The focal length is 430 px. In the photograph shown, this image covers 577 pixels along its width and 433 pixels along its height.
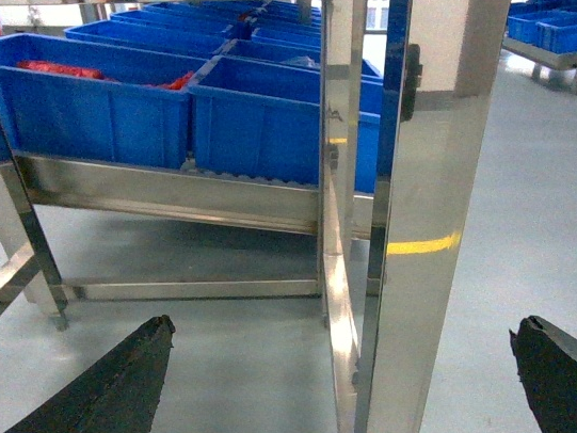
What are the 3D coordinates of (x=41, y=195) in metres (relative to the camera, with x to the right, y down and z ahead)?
(-0.496, -0.041, 0.868)

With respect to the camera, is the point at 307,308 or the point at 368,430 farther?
the point at 307,308

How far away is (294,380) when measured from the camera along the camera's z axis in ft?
2.560

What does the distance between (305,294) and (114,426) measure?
0.914 meters

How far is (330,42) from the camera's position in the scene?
62.6cm

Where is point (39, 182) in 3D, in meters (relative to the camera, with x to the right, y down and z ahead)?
(-0.490, -0.066, 0.856)

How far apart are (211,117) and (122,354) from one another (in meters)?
0.794

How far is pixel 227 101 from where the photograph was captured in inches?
32.42

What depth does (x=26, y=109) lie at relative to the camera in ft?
2.727

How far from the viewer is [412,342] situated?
24.2 centimetres

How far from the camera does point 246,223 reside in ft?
2.956

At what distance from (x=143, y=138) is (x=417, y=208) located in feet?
2.492

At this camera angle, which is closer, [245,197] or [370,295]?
[370,295]

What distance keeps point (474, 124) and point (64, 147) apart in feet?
2.860

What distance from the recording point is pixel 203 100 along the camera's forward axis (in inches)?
32.28

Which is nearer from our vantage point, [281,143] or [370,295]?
[370,295]

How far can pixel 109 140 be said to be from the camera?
85.9 centimetres

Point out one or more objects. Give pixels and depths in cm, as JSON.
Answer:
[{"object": "rack post", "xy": [401, 234], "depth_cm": 20.8}]
